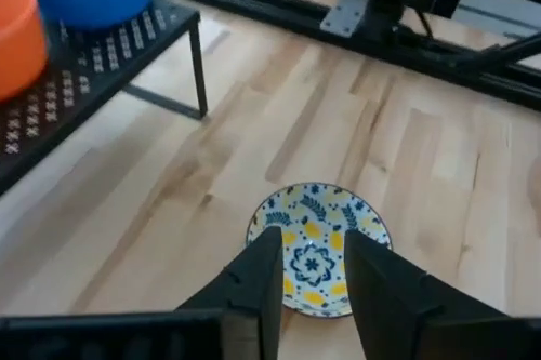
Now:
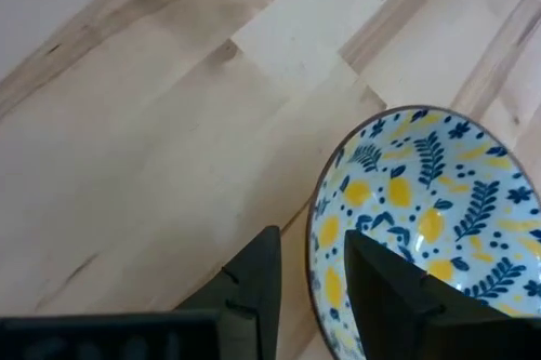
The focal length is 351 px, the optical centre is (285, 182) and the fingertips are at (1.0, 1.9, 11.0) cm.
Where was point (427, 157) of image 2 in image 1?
[313, 207]
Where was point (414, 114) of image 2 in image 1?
[287, 190]
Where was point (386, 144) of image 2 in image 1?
[286, 208]
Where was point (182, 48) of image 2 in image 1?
[186, 205]
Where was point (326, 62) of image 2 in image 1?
[258, 184]
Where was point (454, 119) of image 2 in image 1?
[309, 185]
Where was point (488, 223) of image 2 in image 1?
[358, 226]
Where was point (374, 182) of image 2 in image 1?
[295, 229]
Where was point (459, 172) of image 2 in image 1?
[332, 207]
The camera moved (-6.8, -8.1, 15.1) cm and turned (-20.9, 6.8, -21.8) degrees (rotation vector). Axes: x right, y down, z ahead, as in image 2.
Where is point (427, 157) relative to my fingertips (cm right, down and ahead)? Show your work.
Match in image 1: (313, 207)
Lens distortion: small
With the camera's turn undone = (313, 207) rotated by (20.9, -6.8, 21.8) degrees = (285, 80)
Parallax in x = 285 - 427 = -142 px
Pixels from centre = 285 - 285 = 0 px
Depth = (focal length · move right - pixels from centre · move ahead) / parallax = (351 · (-6.8) - 0 · 15.1) / (-142) = (-2386.8 - 0) / (-142) = -2386.8 / (-142) = 16.8 cm
Right of the camera = (x - centre x) · depth / focal length = (427 - 285) · 16.8 / 351 = 6.8 cm
Down from the camera = (y - centre y) · depth / focal length = (157 - 182) · 16.8 / 351 = -1.2 cm
Offset = (right, down, depth) - fingertips = (6.8, -1.2, 16.8) - (1.0, 1.9, 11.0) = (5.8, -3.1, 5.8) cm
If I closed now, would that point be between the fingertips? no
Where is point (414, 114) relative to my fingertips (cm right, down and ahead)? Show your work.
Match in image 1: (287, 190)
Lens distortion: small
With the camera's turn undone = (287, 190) rotated by (20.9, -6.8, 21.8) degrees = (267, 52)
Parallax in x = 267 - 414 = -147 px
Pixels from centre = 267 - 285 = -18 px
Depth = (focal length · move right - pixels from centre · move ahead) / parallax = (351 · (-6.8) - (-18) · 15.1) / (-147) = (-2386.8 - (-271.8)) / (-147) = -2115 / (-147) = 14.4 cm
Right of the camera = (x - centre x) · depth / focal length = (414 - 285) · 14.4 / 351 = 5.3 cm
Down from the camera = (y - centre y) · depth / focal length = (114 - 182) · 14.4 / 351 = -2.8 cm
Offset = (right, down, depth) - fingertips = (5.3, -2.8, 14.4) - (1.0, 1.9, 11.0) = (4.3, -4.7, 3.4) cm
If I closed now, would that point be between the fingertips? no
